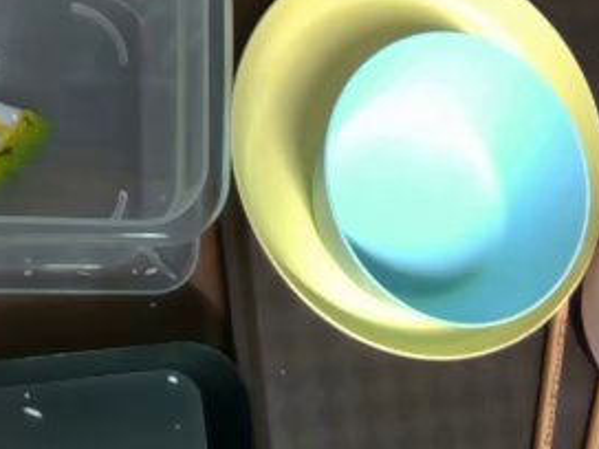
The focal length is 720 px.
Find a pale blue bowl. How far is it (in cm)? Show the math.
Location: (454, 150)
Opposite edges: (456, 34), (456, 324)
Size in the image = 324 - 34 = 290 px
Actual size ≈ 12.2 cm
Distance from the camera = focal length * actual size / size in the image = 720 * 12.2 / 290 = 30.3 cm
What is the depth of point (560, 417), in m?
0.347
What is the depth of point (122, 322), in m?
0.289
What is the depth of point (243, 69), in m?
0.293
